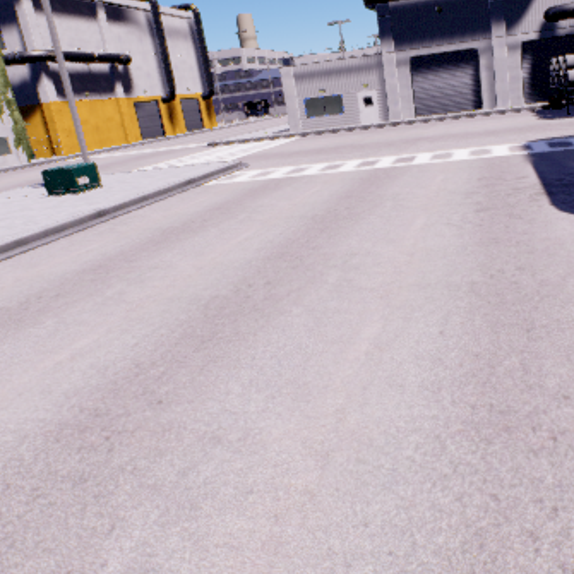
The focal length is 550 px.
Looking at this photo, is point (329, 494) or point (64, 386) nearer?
point (329, 494)

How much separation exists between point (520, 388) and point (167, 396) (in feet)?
11.1

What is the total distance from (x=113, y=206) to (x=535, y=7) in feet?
105

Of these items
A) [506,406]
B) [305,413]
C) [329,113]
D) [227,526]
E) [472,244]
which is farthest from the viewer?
[329,113]

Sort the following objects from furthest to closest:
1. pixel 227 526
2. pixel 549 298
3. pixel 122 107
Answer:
pixel 122 107 > pixel 549 298 > pixel 227 526

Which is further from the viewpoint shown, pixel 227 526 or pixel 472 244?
pixel 472 244

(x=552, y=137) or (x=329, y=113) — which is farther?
(x=329, y=113)

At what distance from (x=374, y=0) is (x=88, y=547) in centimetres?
3969

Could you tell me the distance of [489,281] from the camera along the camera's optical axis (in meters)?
6.94

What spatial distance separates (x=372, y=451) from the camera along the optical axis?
14.0 ft

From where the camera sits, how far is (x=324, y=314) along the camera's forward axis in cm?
700

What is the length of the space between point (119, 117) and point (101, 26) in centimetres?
947

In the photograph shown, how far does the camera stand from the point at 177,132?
7287 centimetres

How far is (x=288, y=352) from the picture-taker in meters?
6.20

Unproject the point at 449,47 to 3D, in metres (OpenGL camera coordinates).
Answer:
(11.70, 17.33, -36.54)

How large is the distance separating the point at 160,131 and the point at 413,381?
70.8m

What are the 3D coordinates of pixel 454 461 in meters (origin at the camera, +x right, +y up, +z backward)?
(1.23, -1.24, -3.93)

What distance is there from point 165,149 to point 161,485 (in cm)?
4545

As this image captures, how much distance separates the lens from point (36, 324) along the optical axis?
28.7 ft

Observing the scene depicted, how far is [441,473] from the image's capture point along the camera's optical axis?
3.85 m

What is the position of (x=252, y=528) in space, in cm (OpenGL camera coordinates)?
(-18, -154, -384)

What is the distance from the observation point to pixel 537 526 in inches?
127

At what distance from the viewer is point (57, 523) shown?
4.39 metres
